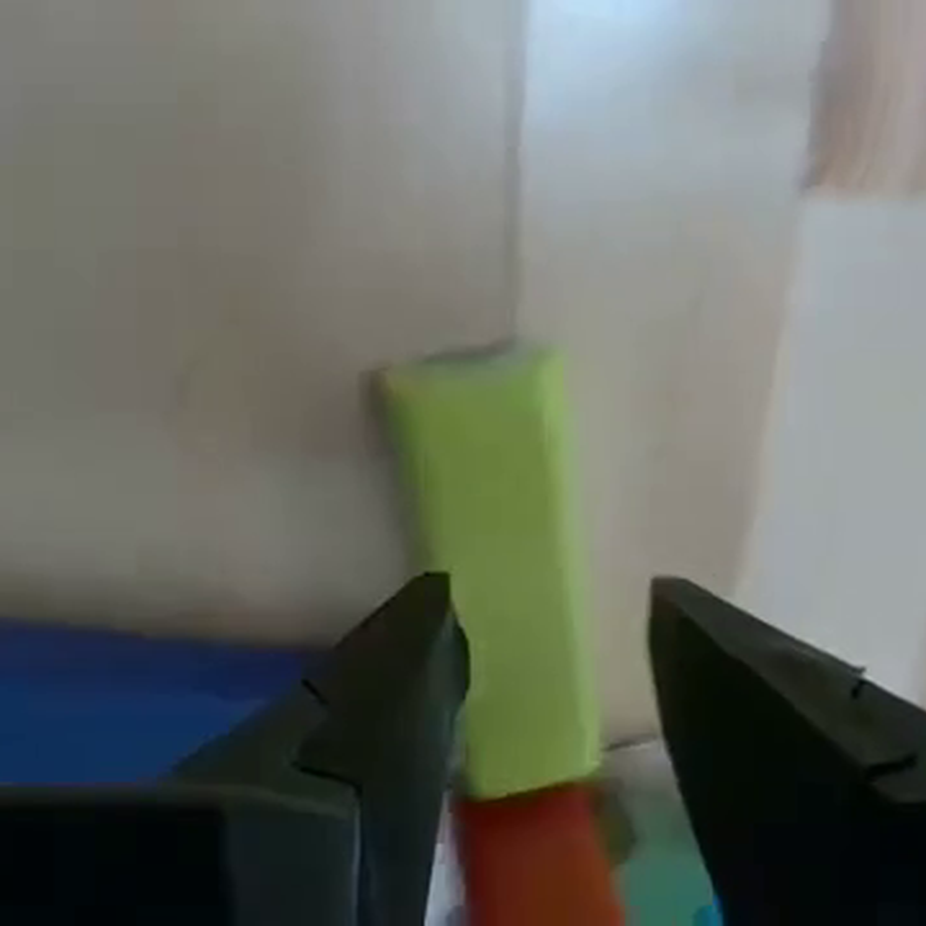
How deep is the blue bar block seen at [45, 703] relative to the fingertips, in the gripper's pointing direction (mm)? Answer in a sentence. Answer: Only counting the approach direction, the blue bar block seen at [45, 703] is forward of the fingertip plane by 8 mm.
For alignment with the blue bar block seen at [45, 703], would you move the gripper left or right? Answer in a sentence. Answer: In this image, the blue bar block seen at [45, 703] sits on the gripper's left.
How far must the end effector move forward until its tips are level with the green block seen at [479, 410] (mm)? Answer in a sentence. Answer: The remaining forward travel before the fingers are even with the green block seen at [479, 410] is 17 mm.
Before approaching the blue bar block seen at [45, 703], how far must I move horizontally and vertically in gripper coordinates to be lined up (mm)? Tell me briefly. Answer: The gripper should go 76 mm left and 21 mm down.
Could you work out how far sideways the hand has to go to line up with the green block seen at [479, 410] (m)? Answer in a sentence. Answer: To line the gripper up with the green block seen at [479, 410], it needs to move 0.011 m left.
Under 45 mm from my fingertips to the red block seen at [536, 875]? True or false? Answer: false
